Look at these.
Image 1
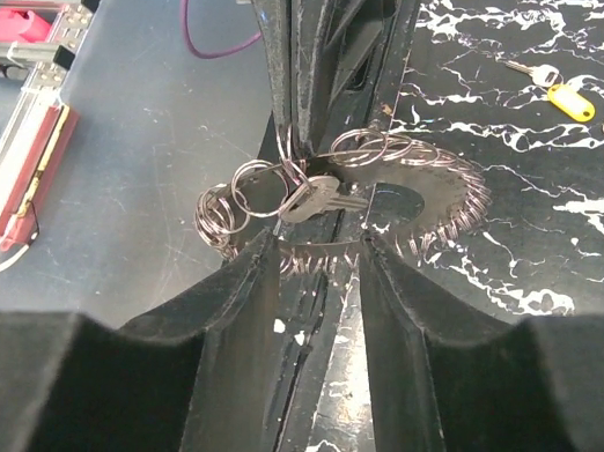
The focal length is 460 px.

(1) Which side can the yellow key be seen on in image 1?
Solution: Right.
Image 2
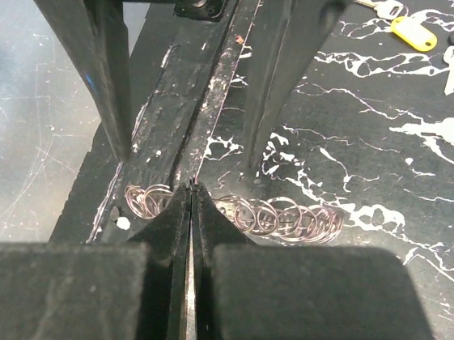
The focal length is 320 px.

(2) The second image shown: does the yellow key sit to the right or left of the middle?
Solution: Right.
